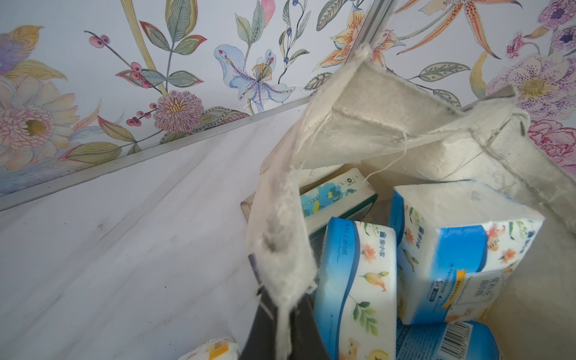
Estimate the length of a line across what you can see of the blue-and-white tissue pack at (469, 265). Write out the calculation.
Physical size ~ 14.0 cm
Edges: (463, 180), (474, 319)
Size in the image = sqrt((474 - 463)**2 + (319 - 180)**2) = 139 px
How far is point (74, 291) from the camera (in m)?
0.239
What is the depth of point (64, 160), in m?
0.302
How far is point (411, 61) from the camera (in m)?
0.475
